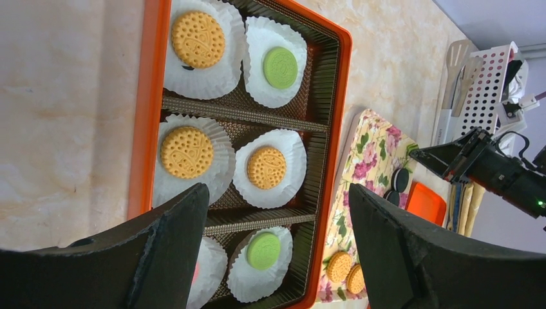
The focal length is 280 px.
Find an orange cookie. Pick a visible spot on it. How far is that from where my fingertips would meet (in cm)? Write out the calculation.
Where the fingertips would meet: pixel (277, 190), depth ≈ 14.9 cm
Orange cookie: pixel (338, 268), depth ≈ 42.6 cm
Forward = object depth − fingertip depth = 42.6 − 14.9 = 27.7 cm
Right of the fingertips ≈ 9.3 cm
Down from the fingertips ≈ 15.6 cm
Distance = √(forward² + right² + down²) = √(27.7² + 9.3² + 15.6²) = 33.1 cm
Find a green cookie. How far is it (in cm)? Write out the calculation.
Pixel: (279, 60)
Edges: (280, 47), (280, 88)
Apparent size = 88 − 47 = 41 px
Physical size ≈ 4.4 cm
Depth = focal length × physical size / apparent size = 280 × 4.4 / 41 = 30.0 cm
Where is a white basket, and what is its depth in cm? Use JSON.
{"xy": [478, 114], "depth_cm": 62.6}
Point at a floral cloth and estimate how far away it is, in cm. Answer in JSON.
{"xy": [380, 146], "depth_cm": 46.8}
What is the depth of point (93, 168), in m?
0.22
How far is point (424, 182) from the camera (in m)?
0.61
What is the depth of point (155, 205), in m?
0.24
